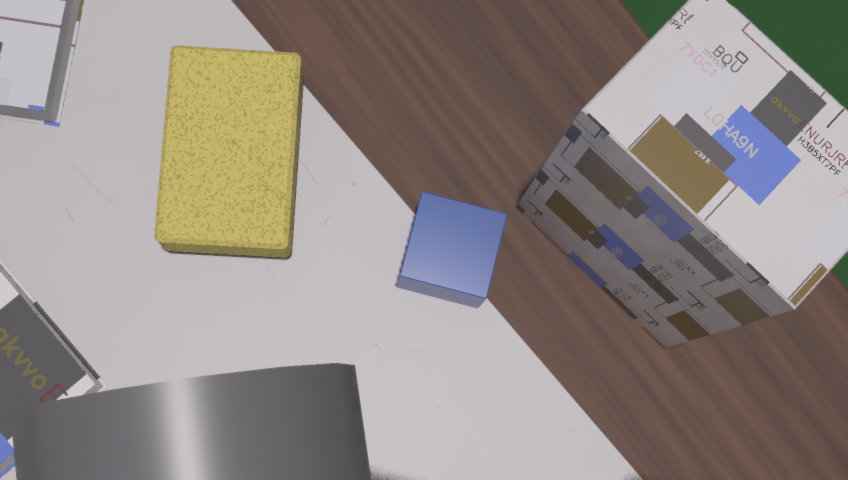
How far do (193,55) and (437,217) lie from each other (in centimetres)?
13.0

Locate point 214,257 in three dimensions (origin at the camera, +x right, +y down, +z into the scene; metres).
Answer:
(-0.096, 0.008, 0.549)

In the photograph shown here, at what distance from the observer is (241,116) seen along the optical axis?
525 mm

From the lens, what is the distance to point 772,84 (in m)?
0.399

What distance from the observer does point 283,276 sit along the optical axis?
1.801 feet

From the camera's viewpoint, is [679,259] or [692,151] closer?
[692,151]

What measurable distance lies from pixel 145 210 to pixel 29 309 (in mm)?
71

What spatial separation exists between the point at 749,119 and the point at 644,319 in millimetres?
162

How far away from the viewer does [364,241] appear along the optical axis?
1.817 ft

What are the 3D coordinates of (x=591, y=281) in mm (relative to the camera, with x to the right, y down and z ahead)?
(78, 19, 557)

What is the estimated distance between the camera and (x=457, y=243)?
1.694 feet

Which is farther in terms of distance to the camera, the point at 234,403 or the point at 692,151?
the point at 692,151

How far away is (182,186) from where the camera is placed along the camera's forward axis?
51.9 centimetres

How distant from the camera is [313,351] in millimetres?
544

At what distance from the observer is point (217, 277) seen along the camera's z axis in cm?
54.7

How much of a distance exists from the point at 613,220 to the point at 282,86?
16.4 cm

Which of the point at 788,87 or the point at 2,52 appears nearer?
the point at 788,87

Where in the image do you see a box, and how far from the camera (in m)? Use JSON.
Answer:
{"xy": [701, 180], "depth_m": 0.392}
